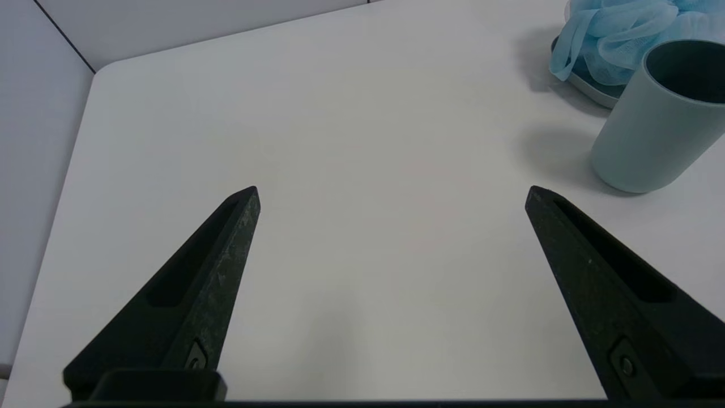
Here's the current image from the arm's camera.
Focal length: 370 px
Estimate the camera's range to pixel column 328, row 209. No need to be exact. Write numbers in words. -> Thirty-three centimetres.
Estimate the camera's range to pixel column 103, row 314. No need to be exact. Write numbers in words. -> Thirty centimetres.
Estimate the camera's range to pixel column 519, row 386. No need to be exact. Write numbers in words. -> Twenty-four centimetres.
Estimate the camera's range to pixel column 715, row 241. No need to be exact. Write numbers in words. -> Twenty-eight centimetres.
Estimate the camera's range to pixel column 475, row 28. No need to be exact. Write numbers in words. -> Forty-seven centimetres.
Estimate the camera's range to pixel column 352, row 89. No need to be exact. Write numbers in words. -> Forty-two centimetres.
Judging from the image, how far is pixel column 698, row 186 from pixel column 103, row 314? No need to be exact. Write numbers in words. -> Fifty-one centimetres.
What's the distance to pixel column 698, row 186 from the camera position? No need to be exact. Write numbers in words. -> Thirty-one centimetres.
